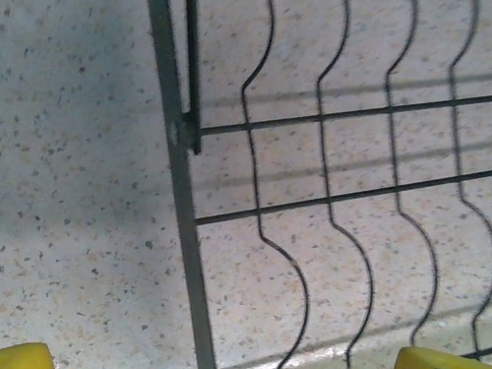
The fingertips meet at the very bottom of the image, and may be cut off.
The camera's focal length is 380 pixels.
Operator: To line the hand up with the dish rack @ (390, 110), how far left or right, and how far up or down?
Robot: right 89 mm, up 35 mm
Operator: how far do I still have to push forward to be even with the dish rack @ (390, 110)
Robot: 144 mm
